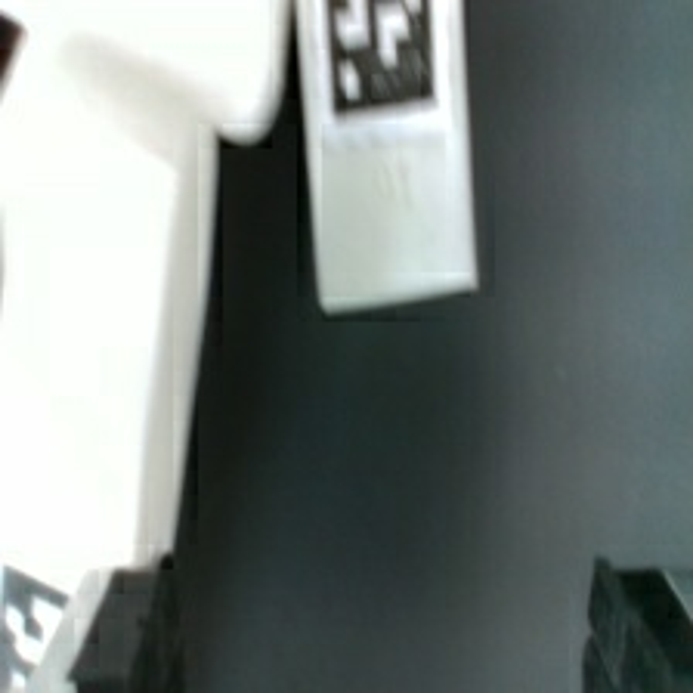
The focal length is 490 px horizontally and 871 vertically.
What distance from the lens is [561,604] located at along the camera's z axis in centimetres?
14.6

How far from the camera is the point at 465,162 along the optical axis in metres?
0.126
